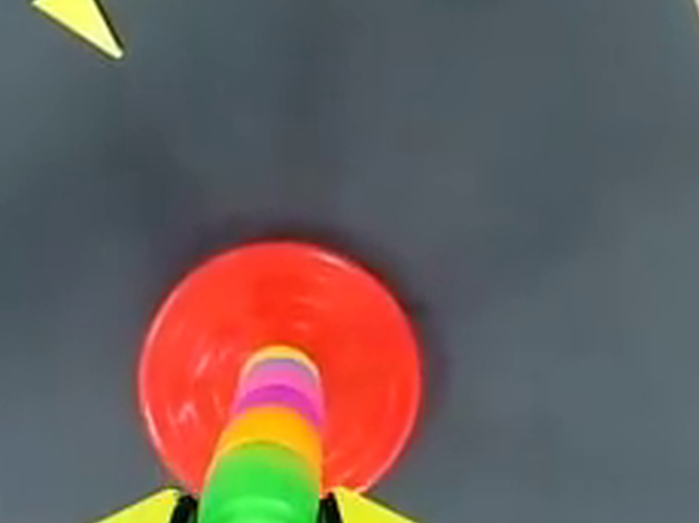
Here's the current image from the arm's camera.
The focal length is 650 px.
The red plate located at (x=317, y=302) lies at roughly 14.8 inches from the camera.
